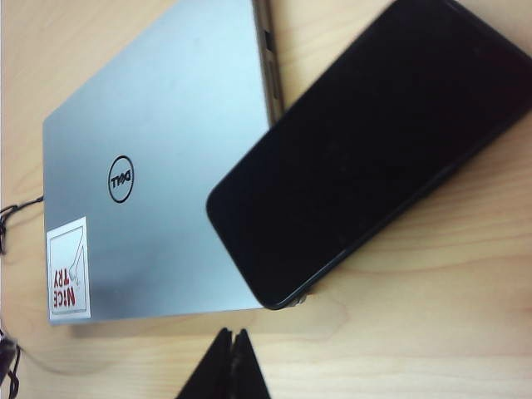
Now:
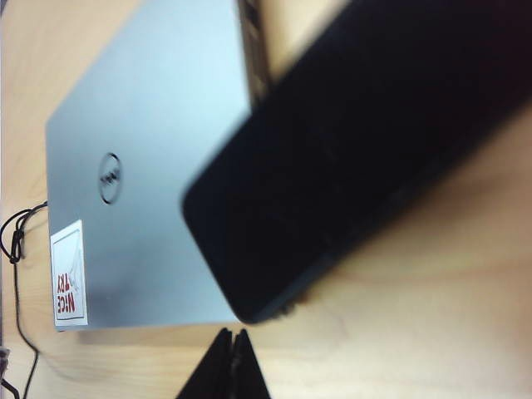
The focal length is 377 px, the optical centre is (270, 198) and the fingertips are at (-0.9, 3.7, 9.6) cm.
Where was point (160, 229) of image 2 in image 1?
[175, 227]
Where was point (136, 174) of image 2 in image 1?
[149, 176]
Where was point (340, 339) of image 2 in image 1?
[342, 323]
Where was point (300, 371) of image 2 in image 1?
[306, 351]
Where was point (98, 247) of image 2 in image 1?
[104, 243]
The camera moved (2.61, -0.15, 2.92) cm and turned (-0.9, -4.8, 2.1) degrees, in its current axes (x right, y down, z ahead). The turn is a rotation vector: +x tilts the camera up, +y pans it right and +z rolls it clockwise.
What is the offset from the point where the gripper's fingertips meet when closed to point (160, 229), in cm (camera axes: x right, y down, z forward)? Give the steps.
In image 1: (175, 227)
Lens distortion: small
Without the rotation = (175, 227) rotated by (0.9, 4.8, -2.1) degrees = (209, 223)
Shift in x = 209 - 160 = 49 px
Pixels from centre = 209 - 270 = -61 px
Depth = (focal length * move right - pixels from centre * move ahead) / shift = (377 * 2.61 - (-61) * 2.92) / 49 = (983.97 - (-178.12)) / 49 = 1162.09 / 49 = 23.7 cm
Right of the camera = (x - centre x) * depth / focal length = (160 - 270) * 23.7 / 377 = -6.9 cm
Down from the camera = (y - centre y) * depth / focal length = (229 - 198) * 23.7 / 377 = 1.9 cm
Offset = (right, down, depth) - fingertips = (-6.9, 1.9, 23.7) - (-0.9, 3.7, 9.6) = (-6.0, -1.8, 14.1) cm
Would closing now pinch that exact spot? no
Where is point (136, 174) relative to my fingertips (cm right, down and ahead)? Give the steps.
In image 1: (149, 176)
Lens distortion: small
Without the rotation = (149, 176) rotated by (0.9, 4.8, -2.1) degrees = (182, 174)
Shift in x = 182 - 136 = 46 px
Pixels from centre = 182 - 270 = -88 px
Depth = (focal length * move right - pixels from centre * move ahead) / shift = (377 * 2.61 - (-88) * 2.92) / 46 = (983.97 - (-256.96)) / 46 = 1240.93 / 46 = 27.0 cm
Right of the camera = (x - centre x) * depth / focal length = (136 - 270) * 27.0 / 377 = -9.6 cm
Down from the camera = (y - centre y) * depth / focal length = (174 - 198) * 27.0 / 377 = -1.7 cm
Offset = (right, down, depth) - fingertips = (-9.6, -1.7, 27.0) - (-0.9, 3.7, 9.6) = (-8.7, -5.4, 17.4) cm
Would closing now pinch that exact spot? no
